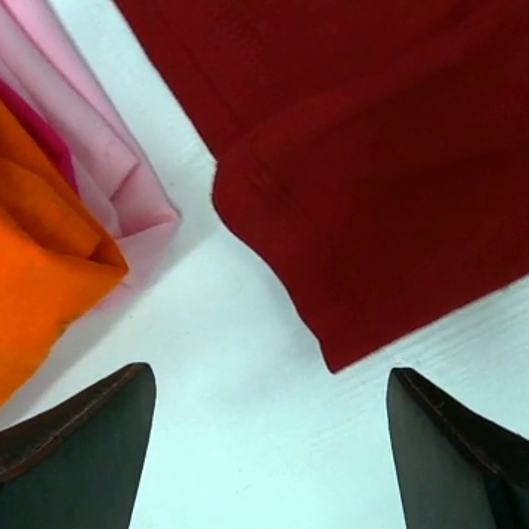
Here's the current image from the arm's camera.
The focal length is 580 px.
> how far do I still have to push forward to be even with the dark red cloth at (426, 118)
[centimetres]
8.8 centimetres
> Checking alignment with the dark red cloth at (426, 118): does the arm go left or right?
right
